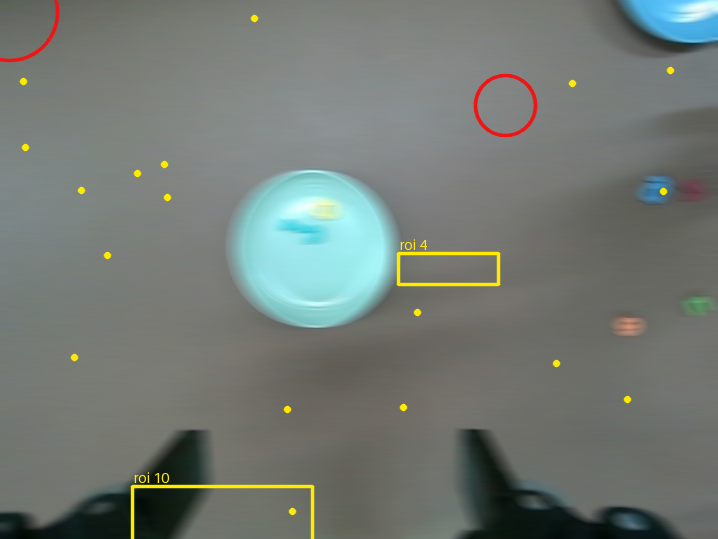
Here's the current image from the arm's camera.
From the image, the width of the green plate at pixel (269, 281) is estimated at 7.8 inches.
